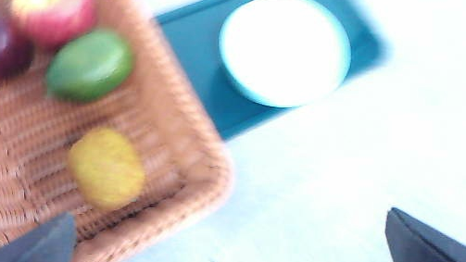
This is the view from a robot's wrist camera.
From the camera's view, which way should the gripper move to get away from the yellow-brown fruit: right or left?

Right.

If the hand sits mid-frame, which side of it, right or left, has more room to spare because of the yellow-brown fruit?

Right.

